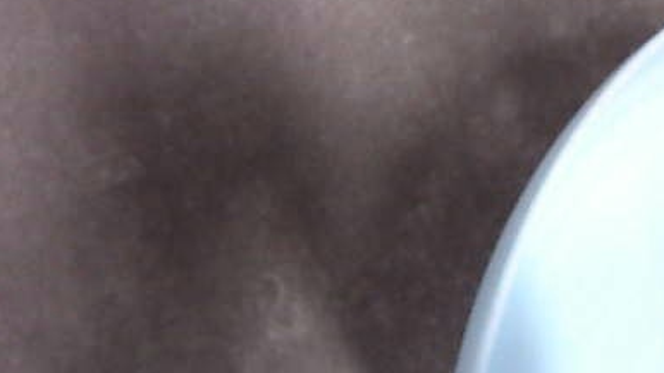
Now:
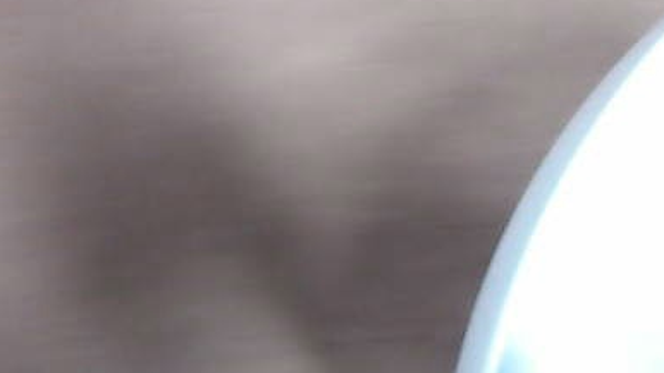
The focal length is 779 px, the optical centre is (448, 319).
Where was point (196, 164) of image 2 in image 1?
[412, 113]
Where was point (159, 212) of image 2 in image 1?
[371, 154]
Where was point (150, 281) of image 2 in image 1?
[356, 218]
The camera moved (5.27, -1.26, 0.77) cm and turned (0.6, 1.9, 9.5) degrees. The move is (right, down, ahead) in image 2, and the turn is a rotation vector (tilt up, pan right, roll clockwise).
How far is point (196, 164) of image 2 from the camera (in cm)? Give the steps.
Match in image 1: (412, 113)
Lens distortion: small
Without the rotation = (412, 113) rotated by (-0.6, -1.9, -9.5) degrees = (353, 132)
Disparity in x = 353 - 196 = 157 px
Pixels from centre = 353 - 448 = -95 px
Depth = (focal length * move right - pixels from centre * move ahead) / disparity = (779 * 5.27 - (-95) * 0.77) / 157 = (4105.33 - (-73.15)) / 157 = 4178.48 / 157 = 26.6 cm
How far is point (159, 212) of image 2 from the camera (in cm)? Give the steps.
Match in image 1: (371, 154)
Lens distortion: small
Without the rotation = (371, 154) rotated by (-0.6, -1.9, -9.5) degrees = (320, 179)
Disparity in x = 320 - 159 = 161 px
Pixels from centre = 320 - 448 = -128 px
Depth = (focal length * move right - pixels from centre * move ahead) / disparity = (779 * 5.27 - (-128) * 0.77) / 161 = (4105.33 - (-98.56)) / 161 = 4203.89 / 161 = 26.1 cm
